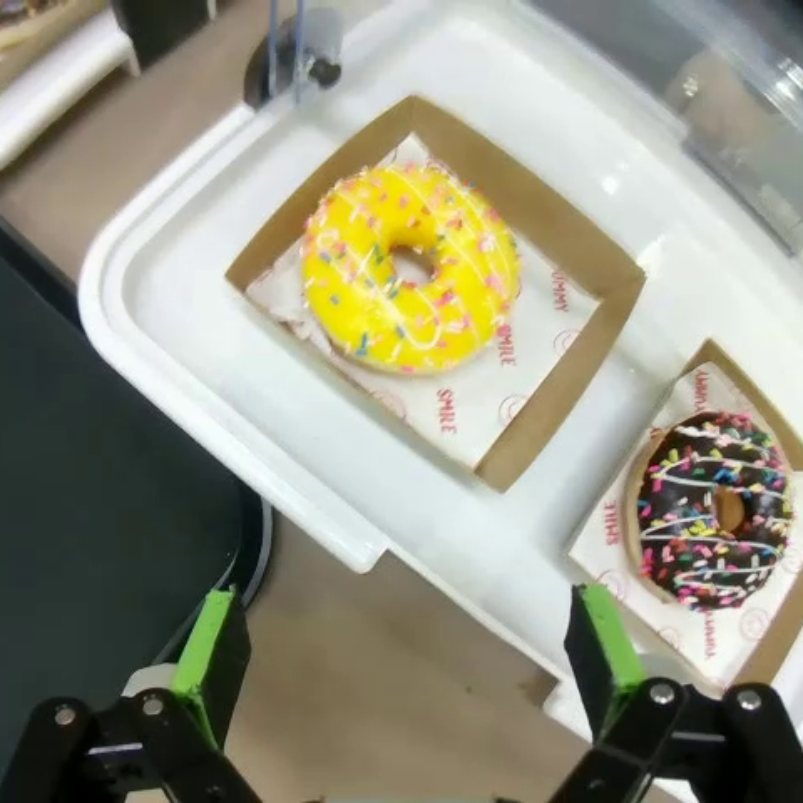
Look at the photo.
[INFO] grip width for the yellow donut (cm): 9.0
